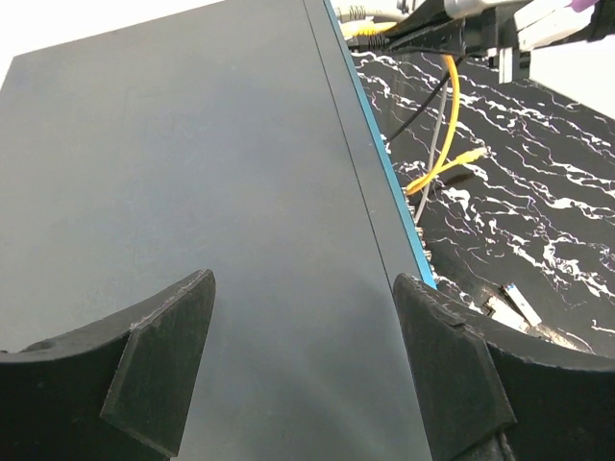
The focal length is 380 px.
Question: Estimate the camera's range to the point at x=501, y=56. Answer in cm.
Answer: around 20.3 centimeters

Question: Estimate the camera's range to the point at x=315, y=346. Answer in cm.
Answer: around 16.9 centimeters

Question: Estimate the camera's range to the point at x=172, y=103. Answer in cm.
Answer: around 27.2 centimeters

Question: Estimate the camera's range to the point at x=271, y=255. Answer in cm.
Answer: around 19.6 centimeters

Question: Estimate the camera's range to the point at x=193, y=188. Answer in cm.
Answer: around 22.8 centimeters

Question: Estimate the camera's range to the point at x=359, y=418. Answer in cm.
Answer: around 15.2 centimeters

